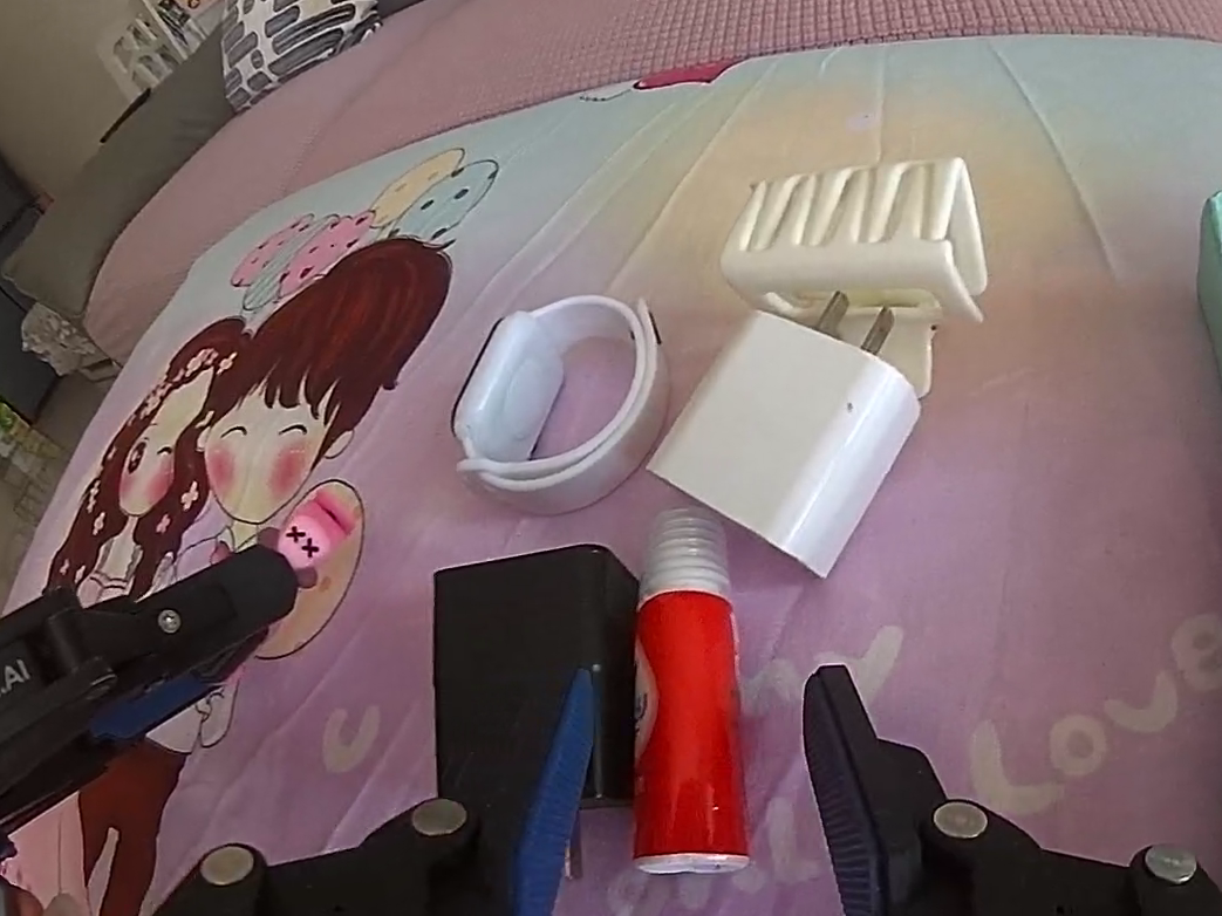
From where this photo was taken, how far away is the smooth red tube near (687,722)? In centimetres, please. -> 12 cm
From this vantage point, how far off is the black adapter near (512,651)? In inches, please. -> 5 in
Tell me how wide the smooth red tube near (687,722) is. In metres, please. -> 0.02 m
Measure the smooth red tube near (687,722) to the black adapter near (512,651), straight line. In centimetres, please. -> 4 cm
